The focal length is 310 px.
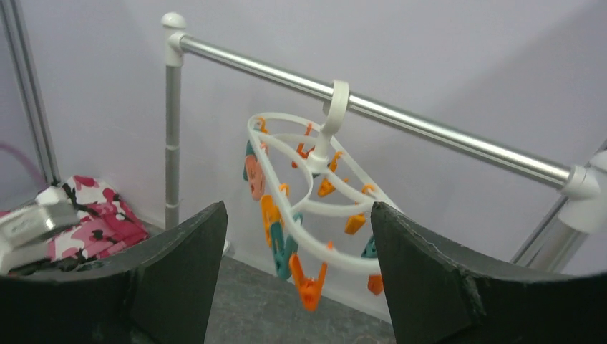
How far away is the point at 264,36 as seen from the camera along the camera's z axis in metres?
0.574

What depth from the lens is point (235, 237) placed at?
812 mm

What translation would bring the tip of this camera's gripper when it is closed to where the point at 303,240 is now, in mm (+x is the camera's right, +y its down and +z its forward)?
(3, 40, 114)

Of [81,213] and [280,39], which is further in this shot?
[81,213]

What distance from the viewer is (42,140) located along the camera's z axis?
33.59 inches

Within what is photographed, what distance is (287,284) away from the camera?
76.9 cm

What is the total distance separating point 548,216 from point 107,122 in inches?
38.66

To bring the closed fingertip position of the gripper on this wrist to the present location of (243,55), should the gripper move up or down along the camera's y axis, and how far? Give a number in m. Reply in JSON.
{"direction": "up", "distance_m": 0.154}

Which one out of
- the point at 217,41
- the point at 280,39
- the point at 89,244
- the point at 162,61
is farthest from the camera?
the point at 89,244

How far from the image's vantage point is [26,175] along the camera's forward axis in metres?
0.860

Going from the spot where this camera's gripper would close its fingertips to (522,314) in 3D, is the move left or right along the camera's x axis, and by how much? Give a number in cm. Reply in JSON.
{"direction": "right", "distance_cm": 3.9}

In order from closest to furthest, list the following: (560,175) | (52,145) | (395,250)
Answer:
(395,250), (560,175), (52,145)

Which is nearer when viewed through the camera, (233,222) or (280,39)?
(280,39)

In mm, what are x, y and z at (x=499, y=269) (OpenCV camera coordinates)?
(45, 22, 70)

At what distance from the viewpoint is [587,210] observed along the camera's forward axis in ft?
0.767

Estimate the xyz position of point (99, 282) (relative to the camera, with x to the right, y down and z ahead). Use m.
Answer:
(-0.037, 0.020, 0.057)

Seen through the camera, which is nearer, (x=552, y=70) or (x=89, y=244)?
(x=552, y=70)

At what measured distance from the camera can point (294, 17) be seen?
0.543m

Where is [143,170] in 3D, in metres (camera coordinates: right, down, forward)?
(-0.419, -0.006, 0.815)

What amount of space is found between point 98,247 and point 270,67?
626 mm

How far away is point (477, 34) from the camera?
1.551 feet

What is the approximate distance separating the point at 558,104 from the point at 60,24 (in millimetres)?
999

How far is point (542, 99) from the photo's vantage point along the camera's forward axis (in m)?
0.483

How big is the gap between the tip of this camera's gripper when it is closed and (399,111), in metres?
0.178

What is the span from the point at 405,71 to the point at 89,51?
69.7cm

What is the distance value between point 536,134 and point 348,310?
0.534 m

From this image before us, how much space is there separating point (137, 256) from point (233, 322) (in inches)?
25.71
